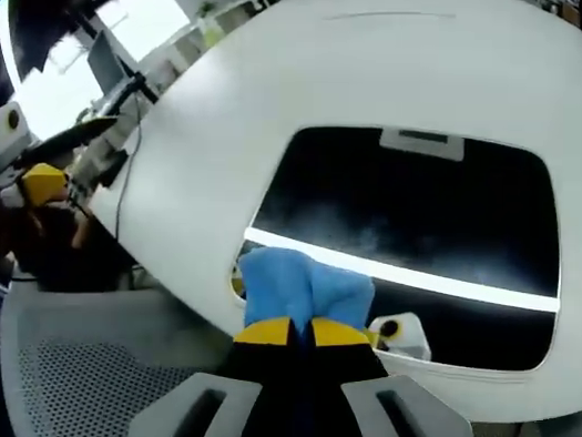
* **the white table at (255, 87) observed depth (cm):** 30.5
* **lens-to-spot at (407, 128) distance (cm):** 16.6
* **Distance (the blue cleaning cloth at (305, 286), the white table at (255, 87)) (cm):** 30.4
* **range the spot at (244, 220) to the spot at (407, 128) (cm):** 15.7
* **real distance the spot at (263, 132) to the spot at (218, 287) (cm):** 16.3
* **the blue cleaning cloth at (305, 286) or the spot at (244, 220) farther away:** spot at (244, 220)
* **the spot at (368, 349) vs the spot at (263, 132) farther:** spot at (263, 132)
